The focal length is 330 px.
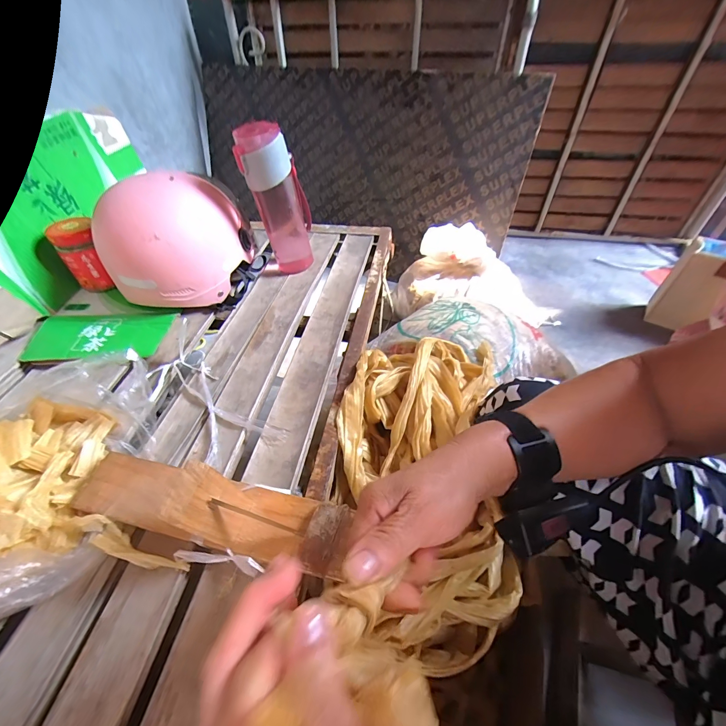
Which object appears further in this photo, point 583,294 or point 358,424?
point 583,294

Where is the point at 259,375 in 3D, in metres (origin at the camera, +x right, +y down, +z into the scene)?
(-0.140, 0.017, 0.453)

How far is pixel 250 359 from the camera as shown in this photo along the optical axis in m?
0.476

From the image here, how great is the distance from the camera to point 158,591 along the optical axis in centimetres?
29.9

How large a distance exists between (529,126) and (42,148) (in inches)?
48.73

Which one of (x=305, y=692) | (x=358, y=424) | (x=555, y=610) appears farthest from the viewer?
(x=555, y=610)

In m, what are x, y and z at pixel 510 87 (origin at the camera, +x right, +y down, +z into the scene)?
(0.444, -0.829, 1.005)

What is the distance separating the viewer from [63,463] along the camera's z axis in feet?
1.163

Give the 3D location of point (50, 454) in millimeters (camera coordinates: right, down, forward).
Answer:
(-340, 100, 364)

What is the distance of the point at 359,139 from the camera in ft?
3.742

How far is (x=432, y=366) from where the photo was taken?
1.706 ft

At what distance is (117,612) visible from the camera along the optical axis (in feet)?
0.961

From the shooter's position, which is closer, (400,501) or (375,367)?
(400,501)

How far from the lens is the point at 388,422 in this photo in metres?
0.457

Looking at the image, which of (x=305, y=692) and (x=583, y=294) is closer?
(x=305, y=692)

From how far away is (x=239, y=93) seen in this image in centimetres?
125.0

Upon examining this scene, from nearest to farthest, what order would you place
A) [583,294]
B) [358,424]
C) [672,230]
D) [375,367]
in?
1. [358,424]
2. [375,367]
3. [583,294]
4. [672,230]

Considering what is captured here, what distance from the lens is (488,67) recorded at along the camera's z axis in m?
1.284

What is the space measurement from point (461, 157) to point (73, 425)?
48.27 inches

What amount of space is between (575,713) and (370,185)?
1398 mm

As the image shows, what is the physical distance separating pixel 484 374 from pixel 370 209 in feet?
2.990

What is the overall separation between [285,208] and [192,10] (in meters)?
1.321

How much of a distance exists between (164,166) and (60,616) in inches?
55.10
